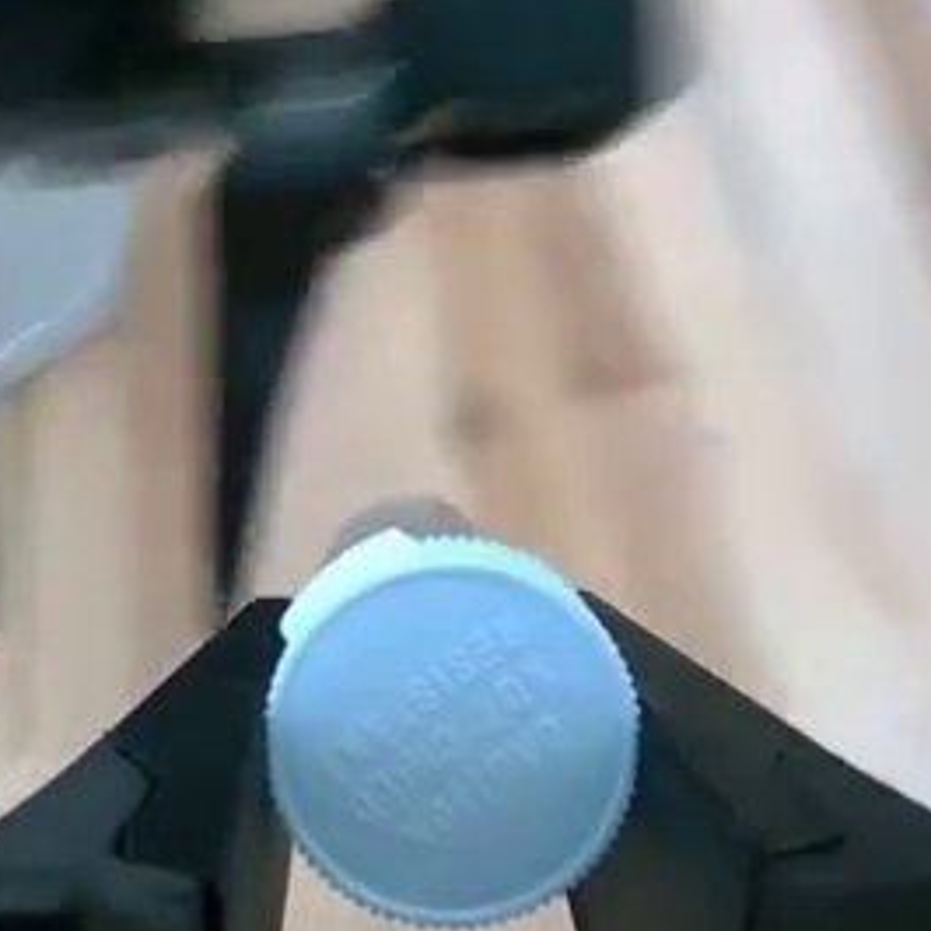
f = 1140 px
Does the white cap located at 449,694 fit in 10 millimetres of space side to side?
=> no
